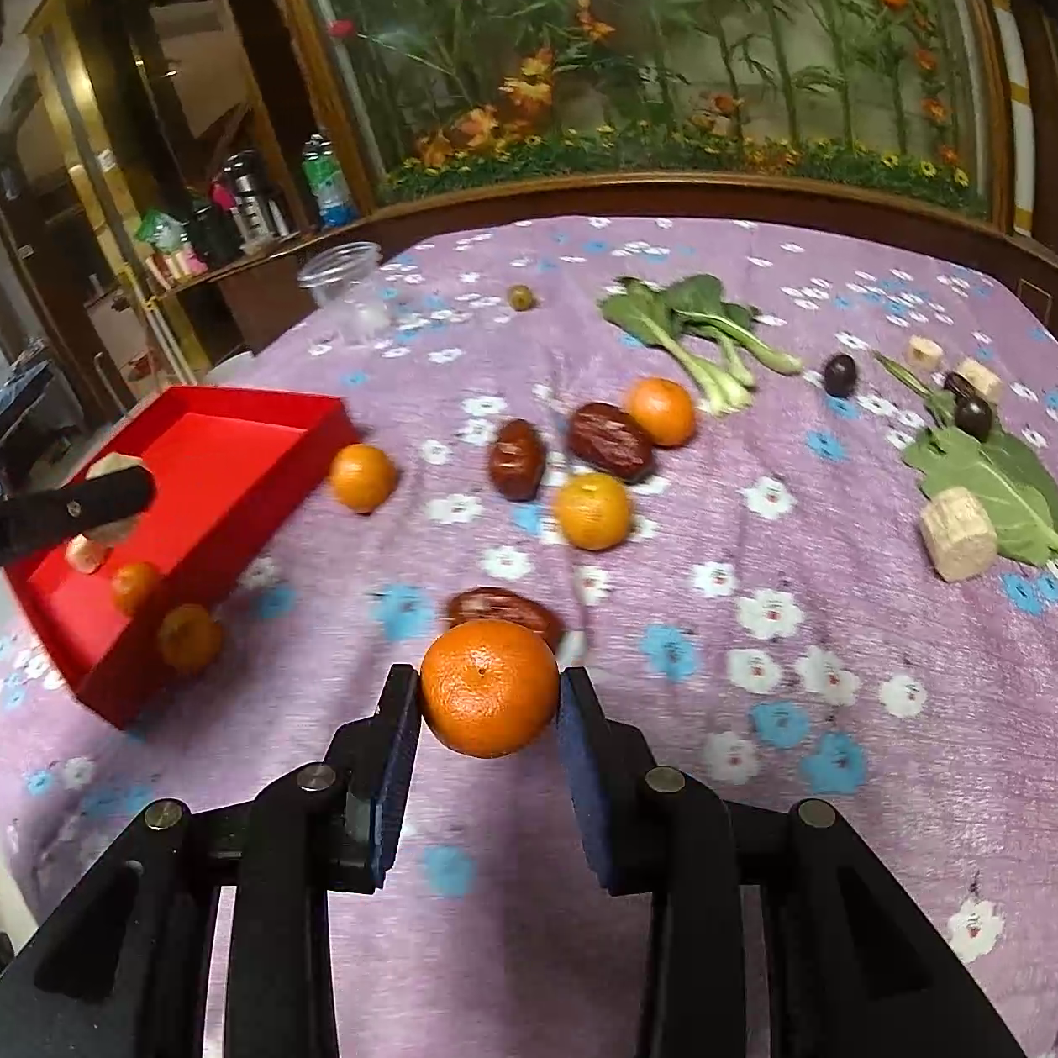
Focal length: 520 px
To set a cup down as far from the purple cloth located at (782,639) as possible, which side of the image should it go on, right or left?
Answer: left
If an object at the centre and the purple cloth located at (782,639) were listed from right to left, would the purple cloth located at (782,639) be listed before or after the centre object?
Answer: before
